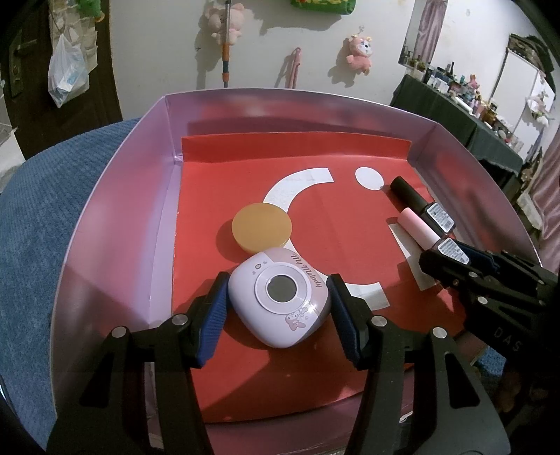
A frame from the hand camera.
1. Find an orange round lid and give the pixel. Write null for anything that's not in the picture.
column 261, row 228
2. Find the pink-walled box. Give the pixel, then the depth in centimetres. Write null for anything that's not in the picture.
column 116, row 217, 8.8 centimeters
